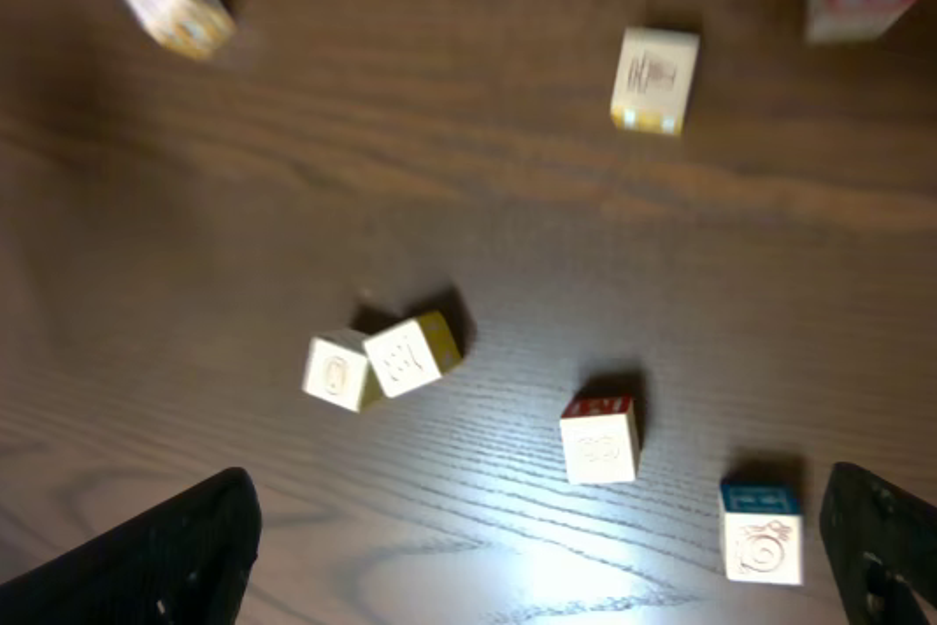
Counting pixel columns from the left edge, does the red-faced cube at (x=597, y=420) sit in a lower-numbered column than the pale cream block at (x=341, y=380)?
no
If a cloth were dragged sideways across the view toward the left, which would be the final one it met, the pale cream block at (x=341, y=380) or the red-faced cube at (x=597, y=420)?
the pale cream block
